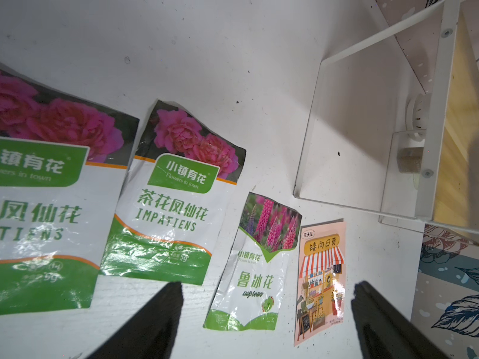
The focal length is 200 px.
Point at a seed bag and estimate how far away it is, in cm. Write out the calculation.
Location: (186, 167)
Edge pixels: (125, 185), (223, 219)
Span in pixels = √((223 - 125)² + (219 - 185)²) = 104 px
Real span ≈ 9.6 cm
Distance from the camera = focal length · real span / span in pixels = 200 · 9.6 / 104 = 18.5 cm
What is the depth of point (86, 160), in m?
0.155
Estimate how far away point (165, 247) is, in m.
0.193
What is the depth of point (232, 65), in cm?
22.8
